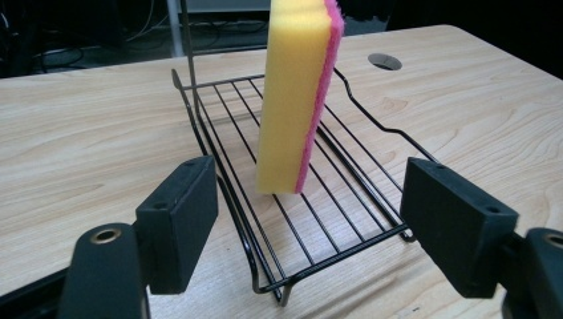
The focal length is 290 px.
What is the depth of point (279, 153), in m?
0.162
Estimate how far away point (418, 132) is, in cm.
30.8
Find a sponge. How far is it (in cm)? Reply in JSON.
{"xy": [306, 20], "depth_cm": 11.6}
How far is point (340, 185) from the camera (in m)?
0.246
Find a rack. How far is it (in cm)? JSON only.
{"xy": [303, 230], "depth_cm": 21.3}
